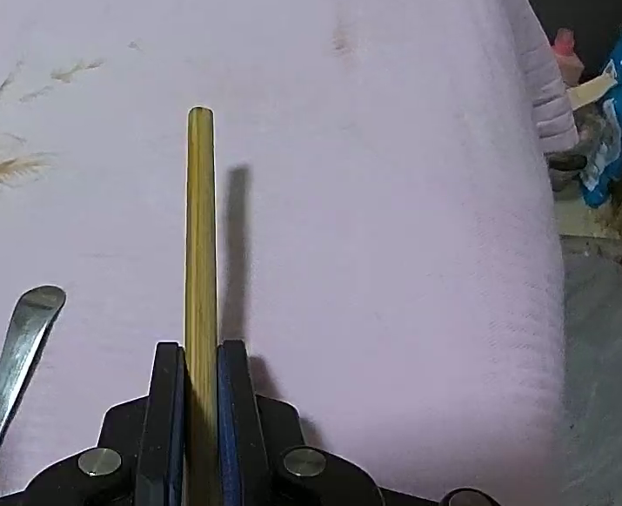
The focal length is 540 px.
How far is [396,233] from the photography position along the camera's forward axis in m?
0.154

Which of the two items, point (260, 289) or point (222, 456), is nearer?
point (222, 456)

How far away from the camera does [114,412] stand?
0.312 feet

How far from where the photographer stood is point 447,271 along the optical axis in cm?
14.5

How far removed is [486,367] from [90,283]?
0.120 metres

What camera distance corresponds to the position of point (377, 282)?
0.481 ft

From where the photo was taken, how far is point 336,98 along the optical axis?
190 mm

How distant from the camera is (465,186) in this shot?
6.30 inches

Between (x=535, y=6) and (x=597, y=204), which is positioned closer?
(x=535, y=6)

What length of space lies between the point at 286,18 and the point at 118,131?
3.61 inches

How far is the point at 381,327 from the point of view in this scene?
0.139 metres

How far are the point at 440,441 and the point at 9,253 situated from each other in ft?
0.515

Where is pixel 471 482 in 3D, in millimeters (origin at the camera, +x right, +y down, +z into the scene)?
(39, 53, 113)

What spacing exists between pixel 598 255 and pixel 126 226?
1.032 metres

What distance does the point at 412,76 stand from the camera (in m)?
0.192

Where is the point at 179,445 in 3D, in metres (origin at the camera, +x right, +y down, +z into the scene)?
(-0.022, 0.034, 0.087)

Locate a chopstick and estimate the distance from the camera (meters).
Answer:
(202, 249), 0.130 meters

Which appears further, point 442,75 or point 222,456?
point 442,75
